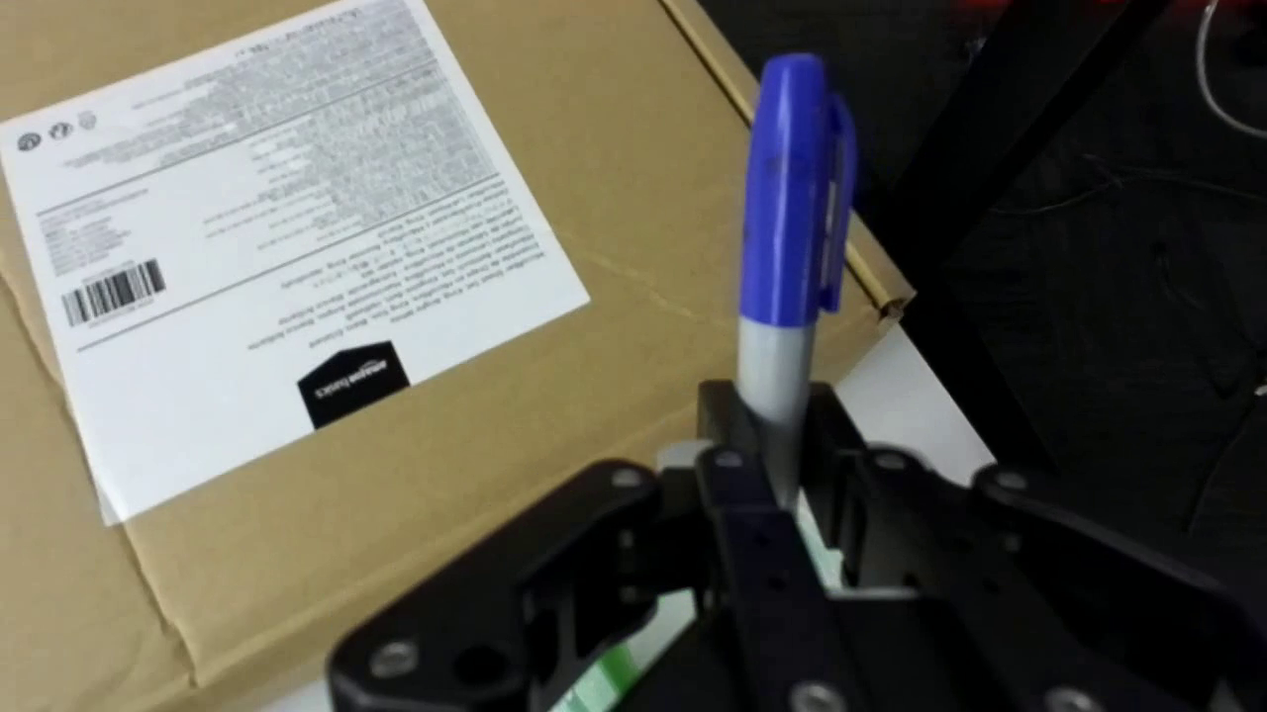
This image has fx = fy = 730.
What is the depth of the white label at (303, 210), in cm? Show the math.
Real size: about 13.7 cm
Opposite edges: (50, 328), (490, 123)
Size in the image = sqrt((490 - 50)^2 + (328 - 123)^2) = 485 px
Depth = focal length * real size / size in the image = 730 * 13.7 / 485 = 20.6 cm
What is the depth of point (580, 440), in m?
0.194
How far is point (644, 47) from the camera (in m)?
0.241
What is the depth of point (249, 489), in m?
0.188
